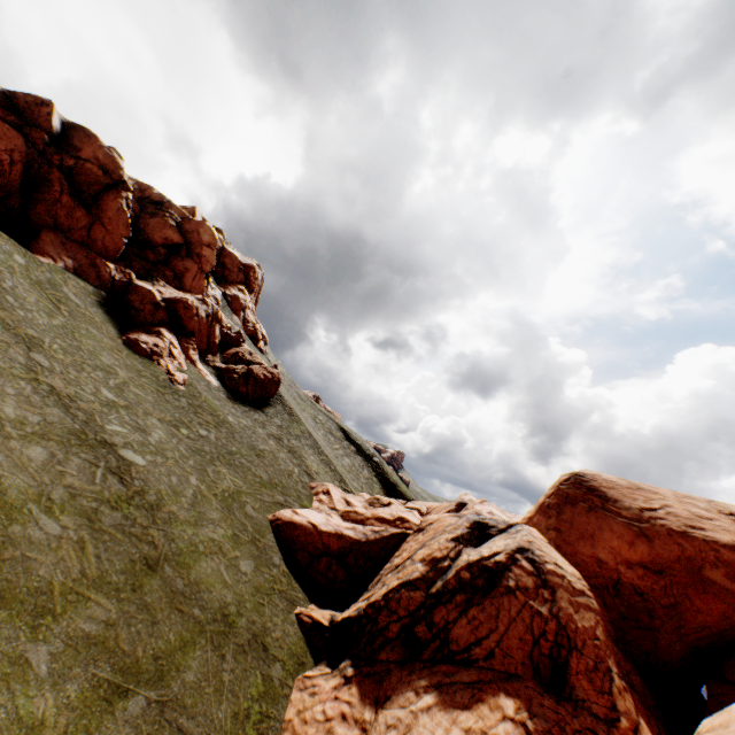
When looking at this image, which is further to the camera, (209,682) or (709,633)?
(709,633)

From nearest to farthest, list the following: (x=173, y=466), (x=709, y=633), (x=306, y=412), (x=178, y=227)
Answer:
(x=709, y=633) → (x=173, y=466) → (x=178, y=227) → (x=306, y=412)

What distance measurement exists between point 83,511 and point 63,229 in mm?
26843

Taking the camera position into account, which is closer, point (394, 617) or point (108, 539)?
point (108, 539)

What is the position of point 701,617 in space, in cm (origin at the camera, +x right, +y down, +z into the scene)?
(1485, 1112, 1636)

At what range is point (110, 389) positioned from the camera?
22984 mm

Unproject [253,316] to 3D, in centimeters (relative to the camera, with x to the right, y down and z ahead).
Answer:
(-2004, -896, 6444)

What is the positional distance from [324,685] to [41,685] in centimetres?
1068

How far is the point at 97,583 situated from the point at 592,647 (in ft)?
63.0

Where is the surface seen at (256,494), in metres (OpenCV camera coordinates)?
(-8.13, 9.31, 26.95)

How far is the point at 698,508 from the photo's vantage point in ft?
64.7

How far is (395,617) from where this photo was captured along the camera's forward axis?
17.6 metres

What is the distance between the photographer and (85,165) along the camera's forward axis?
1235 inches

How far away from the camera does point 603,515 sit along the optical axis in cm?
1908

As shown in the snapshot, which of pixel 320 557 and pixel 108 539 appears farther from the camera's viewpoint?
pixel 320 557

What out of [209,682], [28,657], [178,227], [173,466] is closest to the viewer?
[28,657]

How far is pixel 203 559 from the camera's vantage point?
1831 cm

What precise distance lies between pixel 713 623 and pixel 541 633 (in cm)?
840

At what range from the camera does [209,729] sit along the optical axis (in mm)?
12789

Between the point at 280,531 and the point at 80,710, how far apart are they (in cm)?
1443

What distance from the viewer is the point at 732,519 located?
61.6ft

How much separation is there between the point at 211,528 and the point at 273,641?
660 cm

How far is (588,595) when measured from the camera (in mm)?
16531
